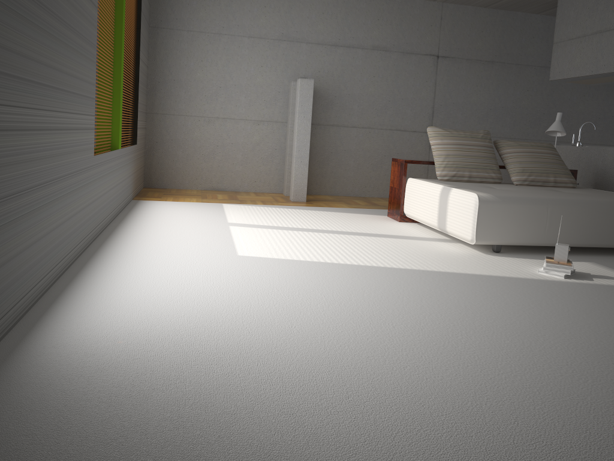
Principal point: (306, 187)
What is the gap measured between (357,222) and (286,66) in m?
3.24

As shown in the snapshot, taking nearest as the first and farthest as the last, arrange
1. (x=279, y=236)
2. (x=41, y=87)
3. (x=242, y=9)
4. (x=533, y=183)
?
(x=41, y=87) < (x=279, y=236) < (x=533, y=183) < (x=242, y=9)

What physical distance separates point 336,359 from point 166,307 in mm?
988

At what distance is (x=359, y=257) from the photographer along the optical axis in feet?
13.6

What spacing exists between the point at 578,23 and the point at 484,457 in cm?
730

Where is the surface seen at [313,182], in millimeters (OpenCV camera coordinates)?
(99, -82, 8296)

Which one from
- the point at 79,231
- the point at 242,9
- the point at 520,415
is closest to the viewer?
the point at 520,415

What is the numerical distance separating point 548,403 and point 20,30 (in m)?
2.58

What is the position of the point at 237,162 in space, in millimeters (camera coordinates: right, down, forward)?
(-1057, -388, 8023)

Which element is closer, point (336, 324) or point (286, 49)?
point (336, 324)

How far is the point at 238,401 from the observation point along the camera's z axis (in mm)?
1820

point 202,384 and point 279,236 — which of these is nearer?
point 202,384

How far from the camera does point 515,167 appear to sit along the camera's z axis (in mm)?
5956

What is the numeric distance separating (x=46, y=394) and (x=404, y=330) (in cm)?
159

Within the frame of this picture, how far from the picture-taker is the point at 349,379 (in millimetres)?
2047

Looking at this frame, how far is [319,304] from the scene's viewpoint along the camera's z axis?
9.59 ft

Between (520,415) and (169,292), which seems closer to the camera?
(520,415)

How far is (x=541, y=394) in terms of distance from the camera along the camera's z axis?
202 centimetres

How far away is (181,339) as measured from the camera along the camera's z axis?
2.32 meters

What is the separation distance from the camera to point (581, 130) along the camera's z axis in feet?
30.0

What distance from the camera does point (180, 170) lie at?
788 cm

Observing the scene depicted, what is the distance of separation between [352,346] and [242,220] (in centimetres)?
327

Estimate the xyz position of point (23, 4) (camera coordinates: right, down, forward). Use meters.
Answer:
(-1.22, -0.79, 2.27)
